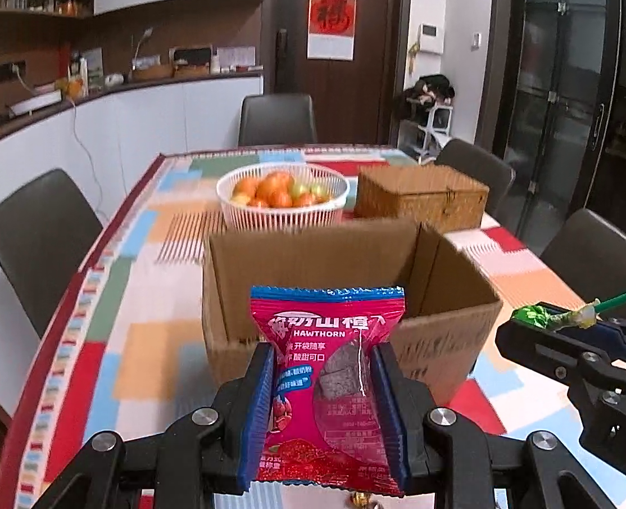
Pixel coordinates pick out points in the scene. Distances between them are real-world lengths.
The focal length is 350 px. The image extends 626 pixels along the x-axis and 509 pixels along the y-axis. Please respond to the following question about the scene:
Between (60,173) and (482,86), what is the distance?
6.824 ft

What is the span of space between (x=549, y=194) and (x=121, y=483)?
1.91 metres

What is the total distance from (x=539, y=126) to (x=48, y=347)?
6.704 feet

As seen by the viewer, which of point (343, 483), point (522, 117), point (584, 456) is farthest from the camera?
point (522, 117)

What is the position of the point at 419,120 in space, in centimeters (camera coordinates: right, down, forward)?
(71.5, -91.2, 214.3)

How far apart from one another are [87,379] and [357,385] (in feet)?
1.24

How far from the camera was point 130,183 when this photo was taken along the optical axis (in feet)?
6.26

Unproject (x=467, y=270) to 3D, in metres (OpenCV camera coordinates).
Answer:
(0.143, 0.014, 0.297)

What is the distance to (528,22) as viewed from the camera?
4.228 feet

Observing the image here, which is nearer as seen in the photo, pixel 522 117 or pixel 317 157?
pixel 317 157

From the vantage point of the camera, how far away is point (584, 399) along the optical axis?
0.08 meters

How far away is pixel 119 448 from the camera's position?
0.211 ft

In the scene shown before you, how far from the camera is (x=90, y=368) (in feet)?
1.14

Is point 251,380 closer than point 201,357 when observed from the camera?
Yes

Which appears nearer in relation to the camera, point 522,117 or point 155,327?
point 155,327

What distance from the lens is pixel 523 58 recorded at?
1.42 meters

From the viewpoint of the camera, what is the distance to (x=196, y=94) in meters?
1.73

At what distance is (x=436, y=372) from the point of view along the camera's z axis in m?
0.27

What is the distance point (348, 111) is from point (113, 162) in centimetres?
165.6

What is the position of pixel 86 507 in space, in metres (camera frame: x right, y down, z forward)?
(-0.047, 0.051, 0.045)

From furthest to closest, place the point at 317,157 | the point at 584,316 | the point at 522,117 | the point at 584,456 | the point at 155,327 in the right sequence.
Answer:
1. the point at 522,117
2. the point at 317,157
3. the point at 155,327
4. the point at 584,456
5. the point at 584,316

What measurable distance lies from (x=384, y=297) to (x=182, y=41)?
228.8 centimetres

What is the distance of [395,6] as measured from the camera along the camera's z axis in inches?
76.17
